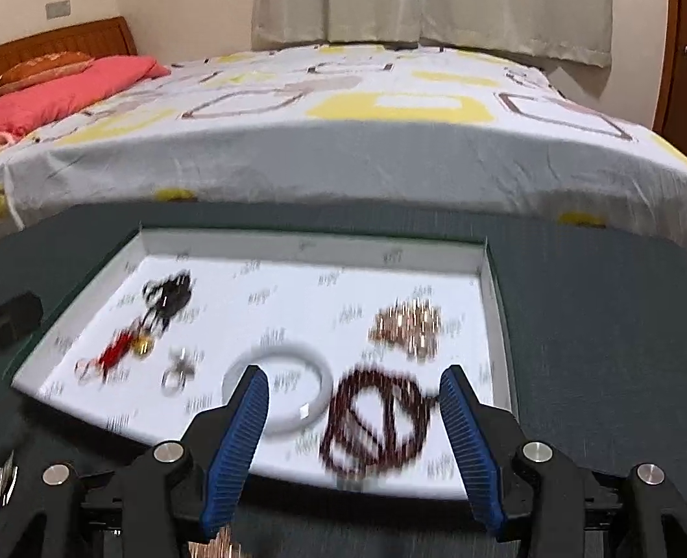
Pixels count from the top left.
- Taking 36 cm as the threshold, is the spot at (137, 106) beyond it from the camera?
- yes
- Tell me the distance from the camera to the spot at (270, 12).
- approx. 156.8 cm
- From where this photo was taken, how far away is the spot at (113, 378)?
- approx. 24.9 cm
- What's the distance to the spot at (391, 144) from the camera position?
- approx. 47.6 cm
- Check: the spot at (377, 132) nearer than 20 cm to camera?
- no
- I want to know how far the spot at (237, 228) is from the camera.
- approx. 34.9 cm
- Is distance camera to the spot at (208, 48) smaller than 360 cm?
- yes
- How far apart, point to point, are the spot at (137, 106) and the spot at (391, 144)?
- approx. 73.5 cm
